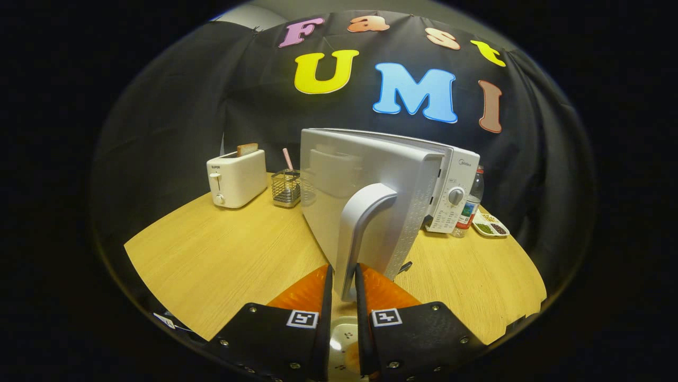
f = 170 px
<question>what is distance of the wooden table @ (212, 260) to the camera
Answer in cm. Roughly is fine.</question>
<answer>I'd estimate 25 centimetres.</answer>
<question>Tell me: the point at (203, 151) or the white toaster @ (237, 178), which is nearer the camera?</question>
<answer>The white toaster @ (237, 178), by the look of it.</answer>
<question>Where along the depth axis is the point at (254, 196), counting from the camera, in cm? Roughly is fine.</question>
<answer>52 centimetres from the camera.</answer>
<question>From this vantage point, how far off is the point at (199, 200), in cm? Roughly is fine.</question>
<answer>The point at (199, 200) sits about 47 centimetres away.</answer>
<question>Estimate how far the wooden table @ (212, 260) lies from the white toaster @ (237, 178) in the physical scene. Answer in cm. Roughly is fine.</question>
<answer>Roughly 27 centimetres in a straight line.</answer>
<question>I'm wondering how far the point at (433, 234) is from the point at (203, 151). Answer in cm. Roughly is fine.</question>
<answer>Approximately 108 centimetres.</answer>
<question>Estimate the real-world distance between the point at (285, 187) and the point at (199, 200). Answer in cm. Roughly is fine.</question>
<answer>It's about 35 centimetres.</answer>
